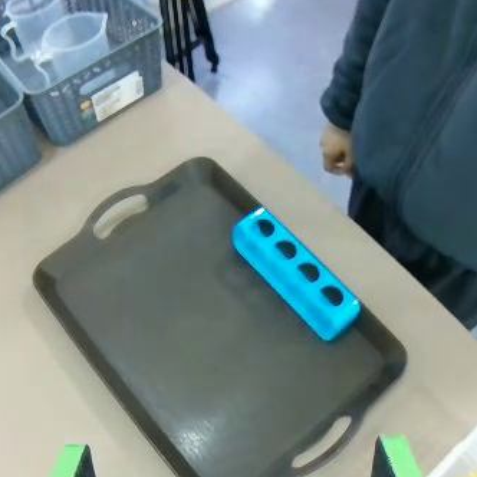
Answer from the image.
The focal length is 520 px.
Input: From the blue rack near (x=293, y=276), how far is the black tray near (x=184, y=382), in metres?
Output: approx. 0.172 metres
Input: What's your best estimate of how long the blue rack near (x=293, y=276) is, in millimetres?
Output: approx. 176 millimetres
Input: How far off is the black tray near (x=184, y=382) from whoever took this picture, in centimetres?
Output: approx. 58.8 centimetres
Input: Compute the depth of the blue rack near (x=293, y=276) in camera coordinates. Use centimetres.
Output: approx. 57.7 centimetres
